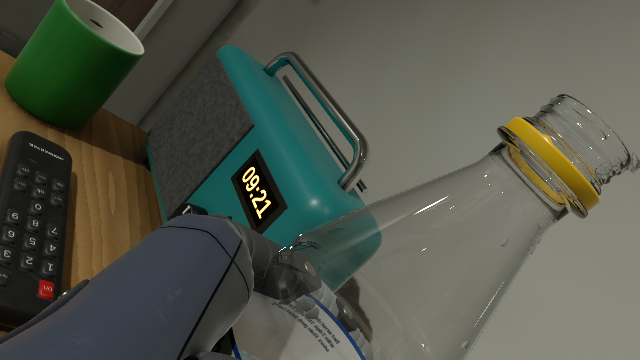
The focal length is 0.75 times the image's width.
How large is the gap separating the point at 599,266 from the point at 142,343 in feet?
1.082

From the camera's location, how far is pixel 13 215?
292 millimetres

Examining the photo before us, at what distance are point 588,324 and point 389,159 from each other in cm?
24.4

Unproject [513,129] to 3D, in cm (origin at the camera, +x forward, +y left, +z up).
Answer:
(11.9, -4.8, 1.2)

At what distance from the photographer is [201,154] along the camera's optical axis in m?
0.399

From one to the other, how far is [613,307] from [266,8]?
75.0cm

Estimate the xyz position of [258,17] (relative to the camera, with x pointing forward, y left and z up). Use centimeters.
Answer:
(88.9, 11.3, 29.8)

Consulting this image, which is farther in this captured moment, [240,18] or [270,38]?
[240,18]

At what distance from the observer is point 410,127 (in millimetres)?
506

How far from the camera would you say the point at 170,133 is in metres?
0.450

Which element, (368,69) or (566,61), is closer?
(566,61)

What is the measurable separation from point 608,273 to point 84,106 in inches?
16.98

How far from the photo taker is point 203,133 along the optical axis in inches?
16.17

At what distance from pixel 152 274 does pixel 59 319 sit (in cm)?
2.1

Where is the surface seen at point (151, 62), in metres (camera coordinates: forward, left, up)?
(1.003, 0.349, 0.243)

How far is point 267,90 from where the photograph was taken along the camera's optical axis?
41.0 centimetres

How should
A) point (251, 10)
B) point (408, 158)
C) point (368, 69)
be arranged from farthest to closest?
point (251, 10) → point (368, 69) → point (408, 158)

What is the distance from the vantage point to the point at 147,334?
0.289ft

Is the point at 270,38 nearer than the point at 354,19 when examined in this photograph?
No

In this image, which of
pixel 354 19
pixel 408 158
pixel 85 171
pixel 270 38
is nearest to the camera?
pixel 85 171

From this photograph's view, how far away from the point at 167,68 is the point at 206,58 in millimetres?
107

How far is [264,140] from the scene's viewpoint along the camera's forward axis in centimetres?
35.5

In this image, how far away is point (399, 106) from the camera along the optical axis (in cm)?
53.1
